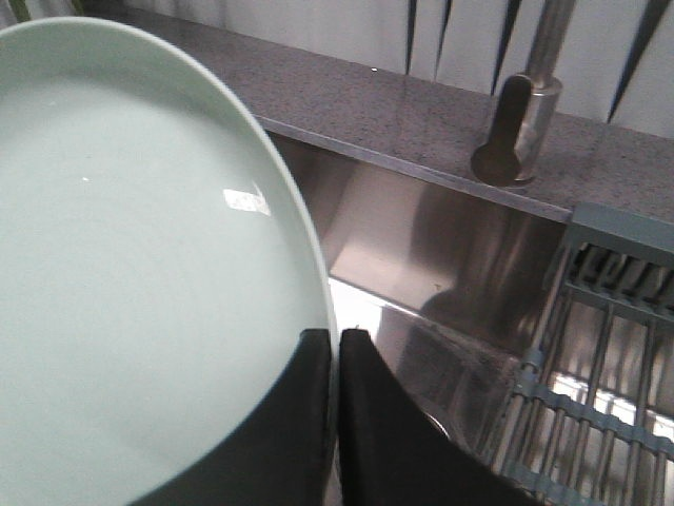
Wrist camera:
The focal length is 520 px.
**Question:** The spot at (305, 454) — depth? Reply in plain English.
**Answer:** From the lens, the spot at (305, 454) is about 6.9 cm away.

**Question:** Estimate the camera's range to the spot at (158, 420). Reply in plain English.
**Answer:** From where the picture was taken, the spot at (158, 420) is about 14.8 cm away.

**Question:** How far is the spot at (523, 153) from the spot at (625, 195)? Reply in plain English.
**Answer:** The spot at (523, 153) and the spot at (625, 195) sit about 12.7 cm from each other.

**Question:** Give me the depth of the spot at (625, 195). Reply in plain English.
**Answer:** The spot at (625, 195) is at a depth of 47.6 cm.

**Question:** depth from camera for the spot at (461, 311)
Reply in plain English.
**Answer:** The z-distance from the camera to the spot at (461, 311) is 57.2 cm.

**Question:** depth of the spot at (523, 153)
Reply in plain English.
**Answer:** Seen from the camera, the spot at (523, 153) lies at a depth of 42.2 cm.

